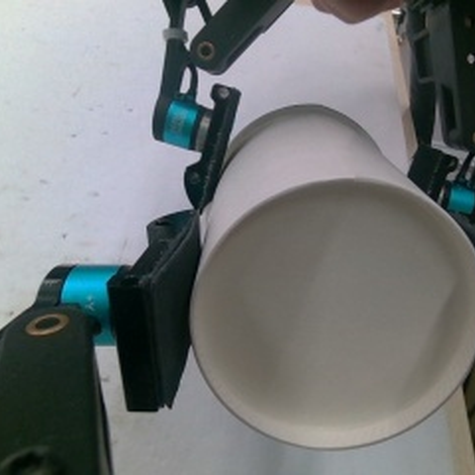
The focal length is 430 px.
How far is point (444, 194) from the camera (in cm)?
14.7
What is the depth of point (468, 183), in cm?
14.5
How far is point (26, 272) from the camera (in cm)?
21.5
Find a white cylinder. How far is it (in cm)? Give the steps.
Position in the image: (339, 297)
Opposite edges: (215, 392), (419, 193)
Size in pixels = √((419 - 215)² + (392 - 193)²) = 285 px
True size ≈ 5.4 cm
Depth = focal length · true size / size in pixels = 430 · 5.4 / 285 = 8.1 cm
